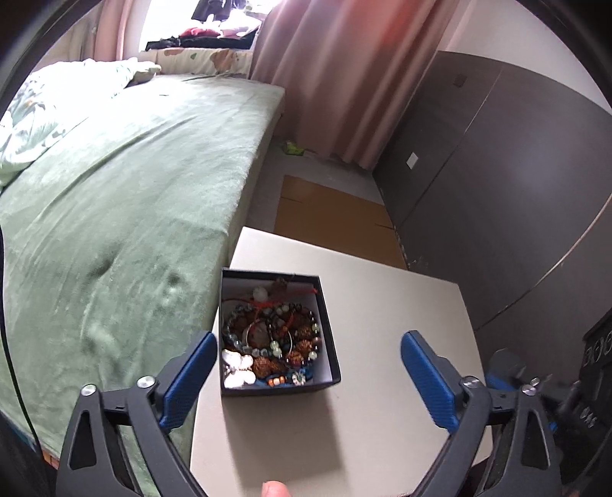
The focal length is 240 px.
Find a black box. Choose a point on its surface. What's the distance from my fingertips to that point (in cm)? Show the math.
Where the fingertips would meet: pixel (307, 326), depth ≈ 13.1 cm
Black box: pixel (329, 367), depth ≈ 20.6 cm
Forward = object depth - fingertip depth = 20.6 - 13.1 = 7.5 cm
Right of the fingertips ≈ 2.1 cm
Down from the fingertips ≈ 6.1 cm
Total distance = √(forward² + right² + down²) = √(7.5² + 2.1² + 6.1²) = 9.9 cm
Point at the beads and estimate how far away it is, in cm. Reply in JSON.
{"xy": [272, 337], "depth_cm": 22.9}
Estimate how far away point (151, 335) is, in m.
0.20
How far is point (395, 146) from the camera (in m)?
1.41
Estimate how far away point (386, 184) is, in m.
1.48
